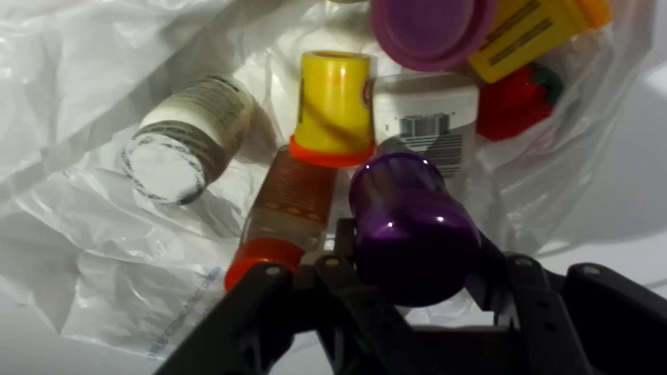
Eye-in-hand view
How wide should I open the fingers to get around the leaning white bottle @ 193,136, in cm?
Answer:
4.5
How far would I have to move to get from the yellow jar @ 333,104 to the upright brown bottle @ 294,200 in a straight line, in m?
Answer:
0.056
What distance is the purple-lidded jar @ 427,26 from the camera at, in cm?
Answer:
16.9
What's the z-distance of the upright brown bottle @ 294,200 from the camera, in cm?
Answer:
21.0
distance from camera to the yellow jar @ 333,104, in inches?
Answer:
8.0
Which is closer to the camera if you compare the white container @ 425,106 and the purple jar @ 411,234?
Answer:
purple jar
